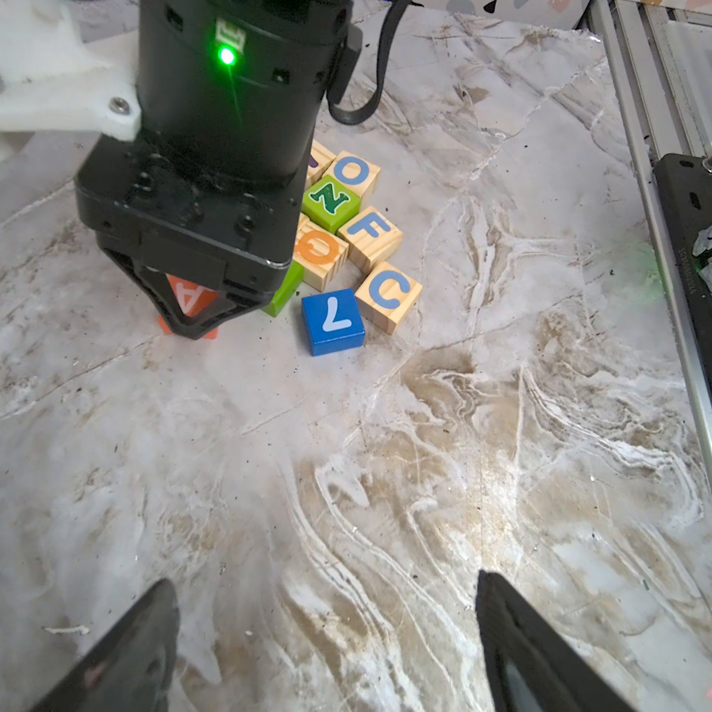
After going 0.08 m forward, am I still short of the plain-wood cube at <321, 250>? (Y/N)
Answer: Y
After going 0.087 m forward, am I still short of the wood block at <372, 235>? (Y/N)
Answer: Y
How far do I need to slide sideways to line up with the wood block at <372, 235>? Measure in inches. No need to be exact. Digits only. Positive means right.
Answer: +1
